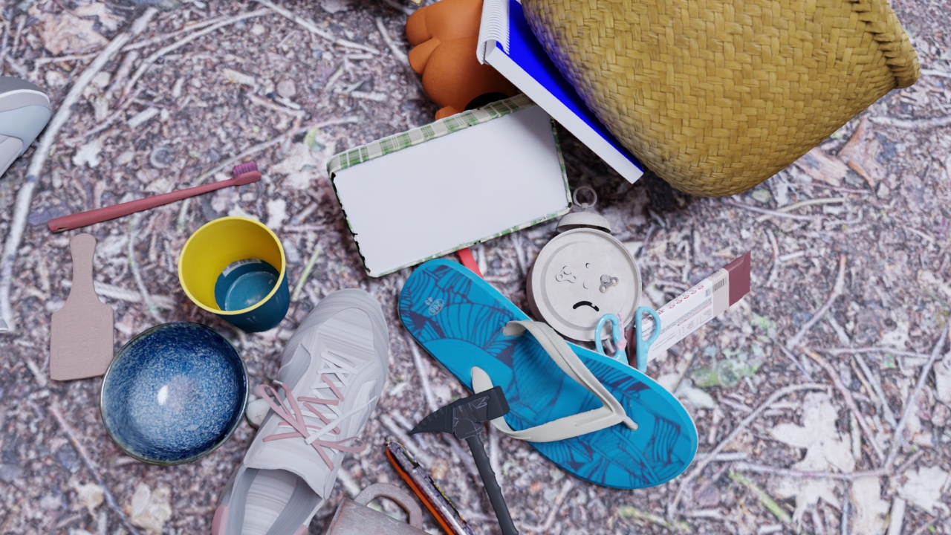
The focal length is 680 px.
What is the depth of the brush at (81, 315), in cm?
60.2
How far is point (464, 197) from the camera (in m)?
0.594
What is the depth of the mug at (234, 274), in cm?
57.1
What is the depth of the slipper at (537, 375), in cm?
59.2
